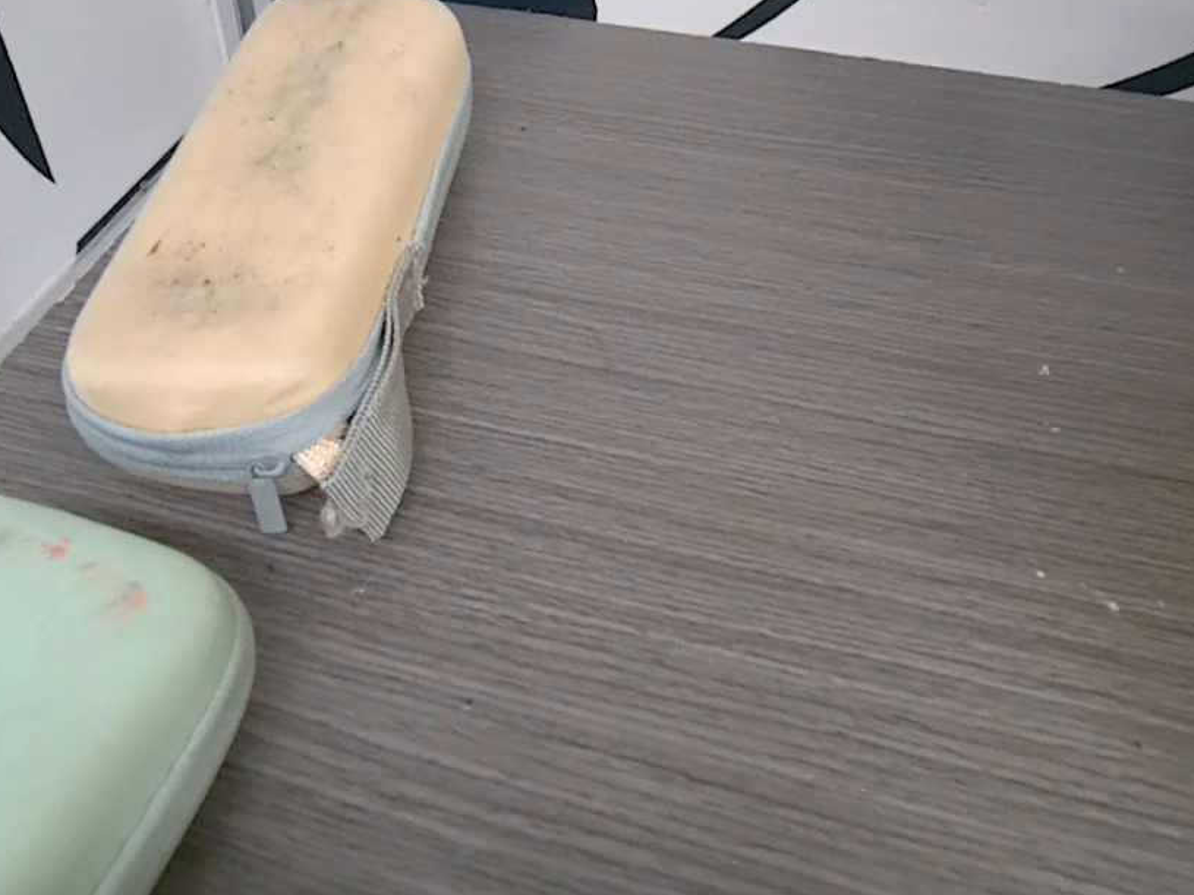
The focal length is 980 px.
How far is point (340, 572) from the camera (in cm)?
22.4
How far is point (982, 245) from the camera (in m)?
0.297
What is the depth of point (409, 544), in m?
0.228
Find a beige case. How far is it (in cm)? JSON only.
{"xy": [232, 377], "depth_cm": 20.8}
